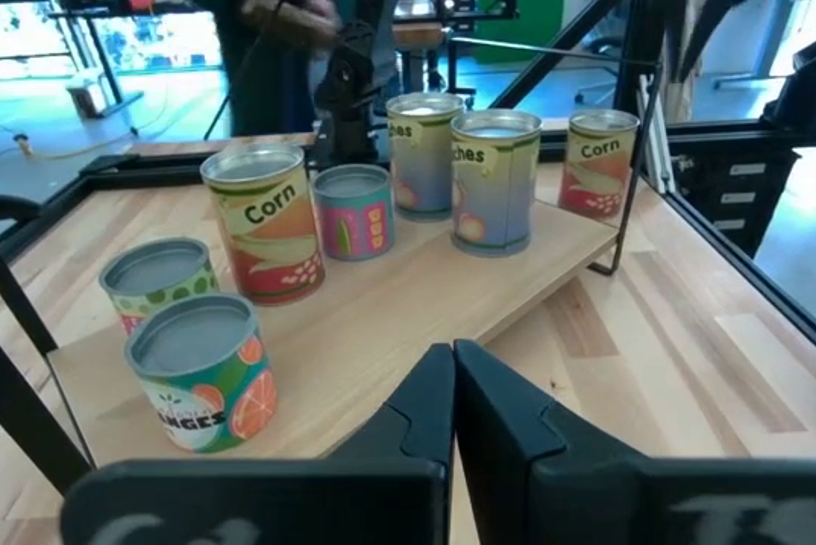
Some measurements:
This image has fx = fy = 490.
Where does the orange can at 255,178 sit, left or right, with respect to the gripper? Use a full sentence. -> From the hand's current position, the orange can at 255,178 is to the left.
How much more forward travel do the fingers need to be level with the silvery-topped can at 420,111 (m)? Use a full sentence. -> Depth-wise, along the approach, the silvery-topped can at 420,111 lies in front of the fingers by 0.324 m.
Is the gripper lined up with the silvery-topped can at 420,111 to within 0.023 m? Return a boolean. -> False
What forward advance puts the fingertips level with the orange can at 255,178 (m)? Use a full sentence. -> Only counting the approach direction, the orange can at 255,178 is forward of the fingertip plane by 0.207 m.
